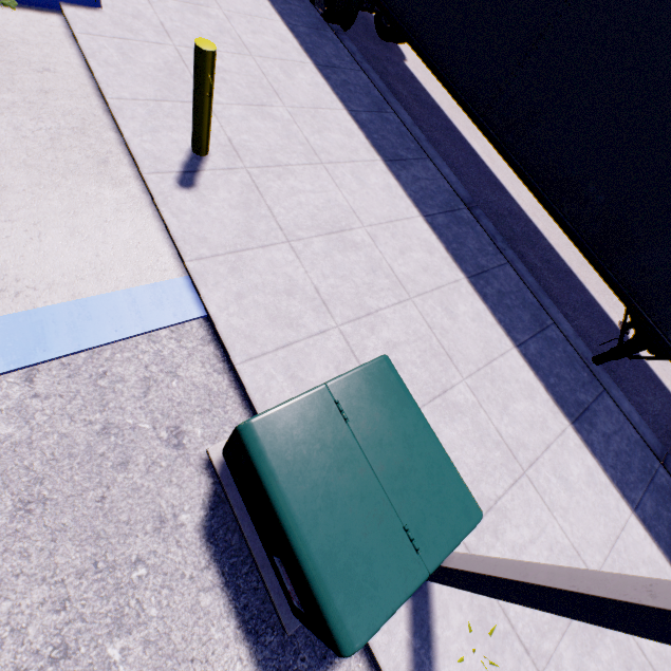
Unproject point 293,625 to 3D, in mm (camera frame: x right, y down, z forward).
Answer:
(-314, 2161, 2531)

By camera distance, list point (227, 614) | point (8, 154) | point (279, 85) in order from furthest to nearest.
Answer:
point (279, 85)
point (8, 154)
point (227, 614)

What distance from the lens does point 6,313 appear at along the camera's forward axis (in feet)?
9.27

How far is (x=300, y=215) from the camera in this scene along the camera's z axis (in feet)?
14.7

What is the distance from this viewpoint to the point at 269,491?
78.3 inches

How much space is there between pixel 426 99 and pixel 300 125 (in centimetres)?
461

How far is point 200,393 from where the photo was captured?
3162 millimetres

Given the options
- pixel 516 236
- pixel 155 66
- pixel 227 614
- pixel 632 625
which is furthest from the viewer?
pixel 516 236

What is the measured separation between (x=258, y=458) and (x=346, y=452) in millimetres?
569

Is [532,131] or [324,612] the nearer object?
[324,612]

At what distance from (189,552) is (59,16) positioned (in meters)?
6.81

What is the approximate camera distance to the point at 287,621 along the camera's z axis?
8.30 ft

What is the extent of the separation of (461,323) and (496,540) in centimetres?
259

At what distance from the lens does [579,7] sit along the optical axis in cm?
418

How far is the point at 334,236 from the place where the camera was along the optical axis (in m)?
4.54

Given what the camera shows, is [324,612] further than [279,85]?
No

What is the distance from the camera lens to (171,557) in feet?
8.43

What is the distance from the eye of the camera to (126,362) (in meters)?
3.04

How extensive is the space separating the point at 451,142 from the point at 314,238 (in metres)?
5.43

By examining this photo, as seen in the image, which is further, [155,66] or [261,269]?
[155,66]

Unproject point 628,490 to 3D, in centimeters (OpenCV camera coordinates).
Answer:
(391, 207, 450)

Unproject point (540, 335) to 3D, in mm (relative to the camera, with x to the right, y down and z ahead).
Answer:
(3213, -3, 5286)

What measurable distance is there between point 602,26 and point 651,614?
19.3 feet
